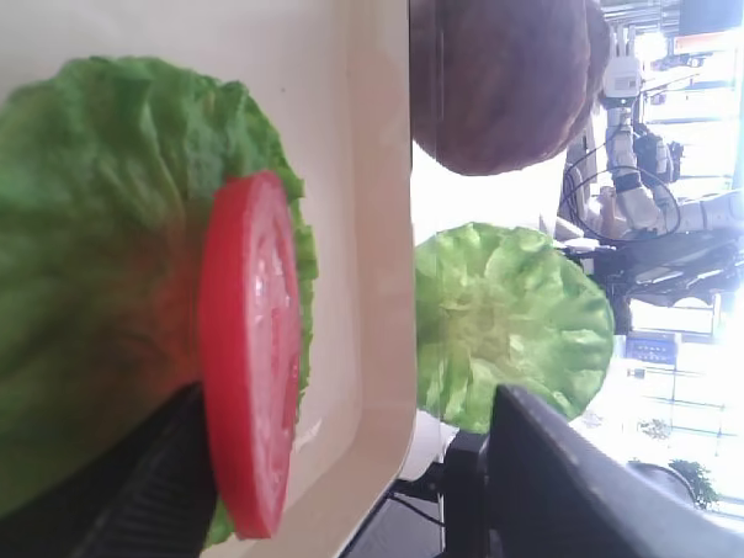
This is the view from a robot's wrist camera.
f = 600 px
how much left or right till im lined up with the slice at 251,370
Approximately 0.7 inches left.
